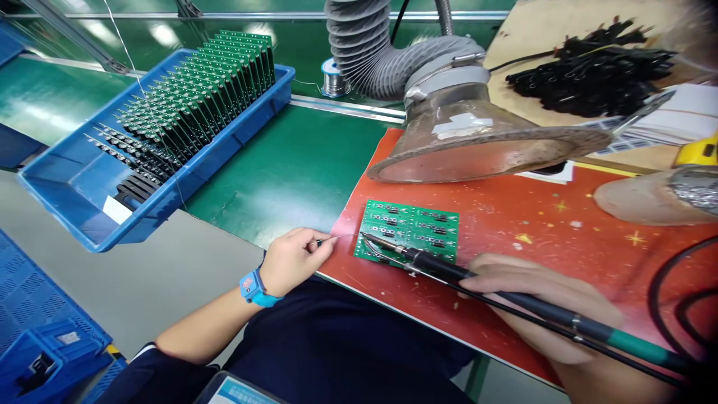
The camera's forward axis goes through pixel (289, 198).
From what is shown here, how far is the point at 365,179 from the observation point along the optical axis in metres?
0.30

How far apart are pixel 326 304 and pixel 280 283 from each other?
0.15m

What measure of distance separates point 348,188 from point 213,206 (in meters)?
0.26

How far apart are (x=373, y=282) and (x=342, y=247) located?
7.3cm

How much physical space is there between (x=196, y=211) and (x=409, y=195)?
38.8 centimetres

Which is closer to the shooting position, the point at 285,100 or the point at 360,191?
the point at 360,191

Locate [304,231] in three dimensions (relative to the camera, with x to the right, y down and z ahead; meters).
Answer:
(0.019, 0.056, 0.225)

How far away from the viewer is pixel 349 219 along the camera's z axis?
28.3 centimetres

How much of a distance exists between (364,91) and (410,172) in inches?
7.97

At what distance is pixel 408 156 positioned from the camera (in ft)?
0.54

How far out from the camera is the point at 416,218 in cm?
25.0

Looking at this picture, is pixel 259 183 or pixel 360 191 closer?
pixel 360 191

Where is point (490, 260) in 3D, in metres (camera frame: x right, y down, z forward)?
(0.189, 0.076, 0.163)

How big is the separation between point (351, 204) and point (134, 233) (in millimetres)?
378

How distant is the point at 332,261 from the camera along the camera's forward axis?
26.8cm

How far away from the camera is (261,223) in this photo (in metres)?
0.31

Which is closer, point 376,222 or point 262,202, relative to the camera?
point 376,222

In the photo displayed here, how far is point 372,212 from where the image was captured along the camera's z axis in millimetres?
263

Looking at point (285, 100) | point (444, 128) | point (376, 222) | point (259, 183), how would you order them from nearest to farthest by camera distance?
point (444, 128) < point (376, 222) < point (259, 183) < point (285, 100)

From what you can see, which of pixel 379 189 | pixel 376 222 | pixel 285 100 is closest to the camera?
pixel 376 222

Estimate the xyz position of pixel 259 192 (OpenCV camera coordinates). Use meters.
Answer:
(-0.059, -0.015, 0.335)

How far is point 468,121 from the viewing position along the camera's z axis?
0.15 metres

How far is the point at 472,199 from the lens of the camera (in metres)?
0.27
